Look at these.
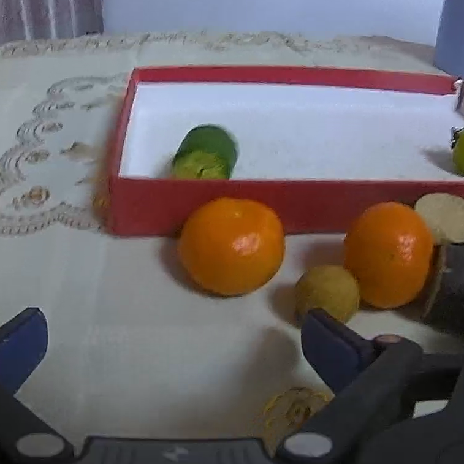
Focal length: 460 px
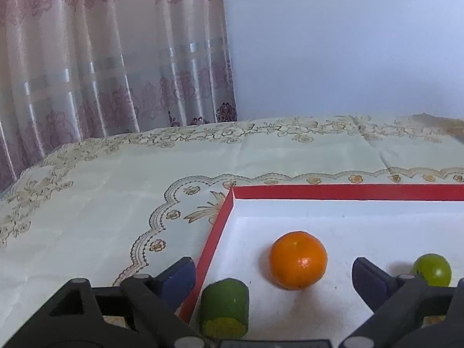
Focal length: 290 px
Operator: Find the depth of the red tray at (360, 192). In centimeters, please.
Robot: The red tray at (360, 192) sits about 27.7cm away.
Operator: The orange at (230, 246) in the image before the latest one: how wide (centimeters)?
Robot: I'd estimate 4.6cm.
